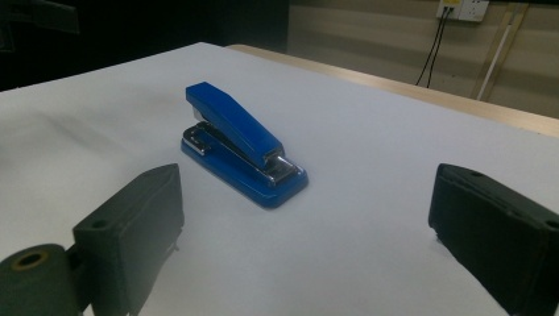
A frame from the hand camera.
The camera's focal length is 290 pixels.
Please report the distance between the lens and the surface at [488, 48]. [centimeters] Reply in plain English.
The camera's distance to the surface at [488, 48] comes out to 116.0 centimeters.
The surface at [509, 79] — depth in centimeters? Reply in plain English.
In camera coordinates, the surface at [509, 79] has a depth of 117.6 centimeters.
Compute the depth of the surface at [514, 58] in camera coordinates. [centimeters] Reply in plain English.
In camera coordinates, the surface at [514, 58] has a depth of 113.5 centimeters.
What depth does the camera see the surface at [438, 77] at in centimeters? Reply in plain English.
The depth at the surface at [438, 77] is 131.2 centimeters.
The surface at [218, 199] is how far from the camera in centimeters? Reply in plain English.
Measured from the camera, the surface at [218, 199] is 22.8 centimeters away.
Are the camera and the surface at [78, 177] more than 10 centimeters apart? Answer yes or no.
yes
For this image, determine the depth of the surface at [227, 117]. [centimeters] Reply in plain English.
The camera sees the surface at [227, 117] at a depth of 23.6 centimeters.
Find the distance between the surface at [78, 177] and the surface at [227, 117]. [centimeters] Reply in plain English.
The surface at [78, 177] and the surface at [227, 117] sit about 14.7 centimeters from each other.
